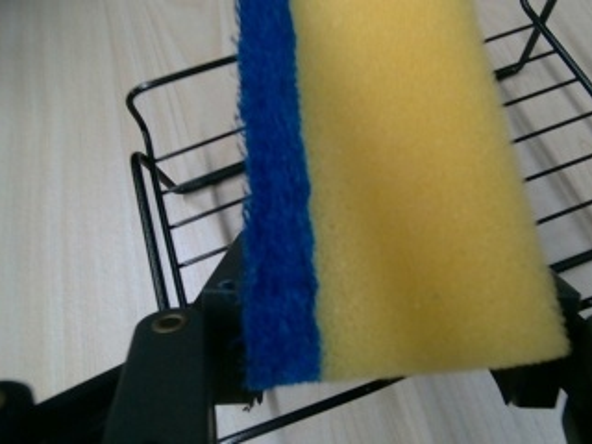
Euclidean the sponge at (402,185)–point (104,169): 22.6 cm.
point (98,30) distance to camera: 28.1 cm.
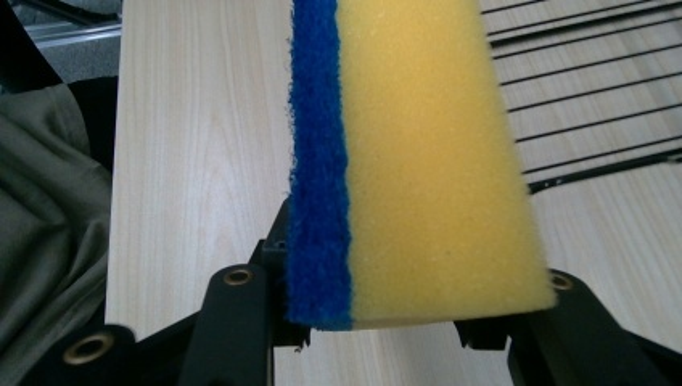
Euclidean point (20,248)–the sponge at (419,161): 33.0 cm.
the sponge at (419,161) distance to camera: 6.2 cm.
